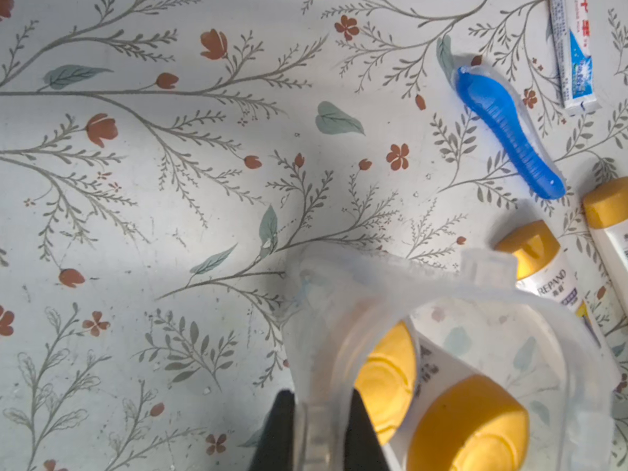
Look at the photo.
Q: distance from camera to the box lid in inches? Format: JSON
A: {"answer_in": null}
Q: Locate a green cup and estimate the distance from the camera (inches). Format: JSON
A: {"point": null, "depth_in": null}
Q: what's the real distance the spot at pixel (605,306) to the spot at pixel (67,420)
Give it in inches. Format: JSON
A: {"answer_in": 14.1}
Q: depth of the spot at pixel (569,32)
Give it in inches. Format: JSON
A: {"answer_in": 9.1}
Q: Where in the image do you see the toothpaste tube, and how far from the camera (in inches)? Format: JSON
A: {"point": [572, 33], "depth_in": 9.1}
